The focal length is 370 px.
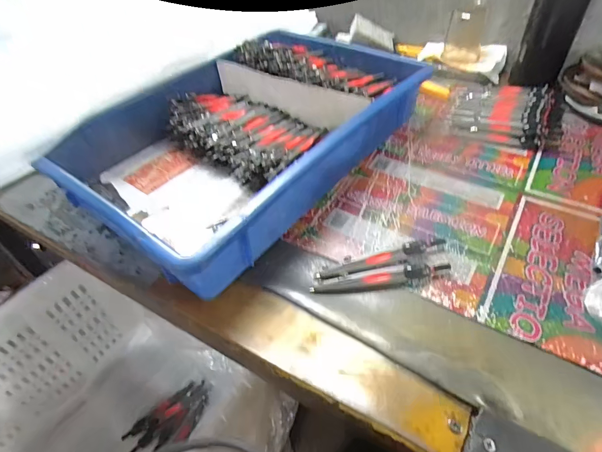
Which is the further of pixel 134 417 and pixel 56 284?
pixel 134 417

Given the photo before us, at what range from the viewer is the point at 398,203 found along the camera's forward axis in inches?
16.41

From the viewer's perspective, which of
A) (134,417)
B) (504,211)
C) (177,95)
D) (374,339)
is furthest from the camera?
(134,417)

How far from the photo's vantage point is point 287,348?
0.987 feet

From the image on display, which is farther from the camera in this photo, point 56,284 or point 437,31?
point 437,31

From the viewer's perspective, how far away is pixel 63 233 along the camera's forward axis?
1.356 ft

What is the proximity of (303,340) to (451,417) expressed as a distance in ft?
0.39

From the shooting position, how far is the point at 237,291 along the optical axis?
13.47 inches

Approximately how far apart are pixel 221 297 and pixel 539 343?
0.27 metres

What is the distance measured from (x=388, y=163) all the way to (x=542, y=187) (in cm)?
17.4

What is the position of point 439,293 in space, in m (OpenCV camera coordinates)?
(0.123, 0.060, 0.333)

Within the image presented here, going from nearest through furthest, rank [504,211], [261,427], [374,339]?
[374,339] < [504,211] < [261,427]

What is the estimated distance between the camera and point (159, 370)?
0.64 metres

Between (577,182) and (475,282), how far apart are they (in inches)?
8.12

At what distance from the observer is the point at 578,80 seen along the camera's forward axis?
0.53 meters

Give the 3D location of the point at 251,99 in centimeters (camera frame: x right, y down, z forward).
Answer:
(-7.2, -18.2, 53.4)

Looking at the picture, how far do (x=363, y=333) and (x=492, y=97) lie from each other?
1.363 feet

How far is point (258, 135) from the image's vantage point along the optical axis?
0.46 m

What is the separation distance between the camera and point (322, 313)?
1.059ft

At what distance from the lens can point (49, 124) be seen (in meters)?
0.76

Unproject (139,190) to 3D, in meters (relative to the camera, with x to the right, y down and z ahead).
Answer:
(-0.195, -0.042, 0.444)

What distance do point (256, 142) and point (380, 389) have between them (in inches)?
11.89

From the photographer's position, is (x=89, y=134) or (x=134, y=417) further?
(x=134, y=417)
